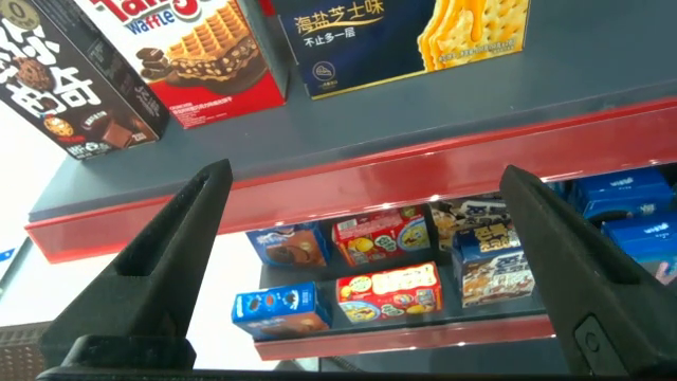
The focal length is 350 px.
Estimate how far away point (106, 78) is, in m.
0.239
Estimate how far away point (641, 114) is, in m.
0.194
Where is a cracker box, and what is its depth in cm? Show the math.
Pixel: (396, 292)
Endpoints: (338, 303), (440, 285)
Span in pixels = sqrt((440 - 338)**2 + (303 - 285)**2) = 104 px
Physical span ~ 14.5 cm
Distance = focal length * physical span / span in pixels = 350 * 14.5 / 104 = 48.8 cm
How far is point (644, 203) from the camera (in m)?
0.437
